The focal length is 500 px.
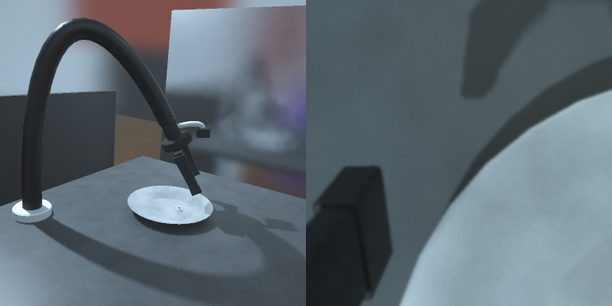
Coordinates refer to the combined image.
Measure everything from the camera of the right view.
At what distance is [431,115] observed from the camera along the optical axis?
0.21 metres

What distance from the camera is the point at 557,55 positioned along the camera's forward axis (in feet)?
0.65

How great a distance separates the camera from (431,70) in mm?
210

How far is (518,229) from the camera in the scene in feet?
0.60
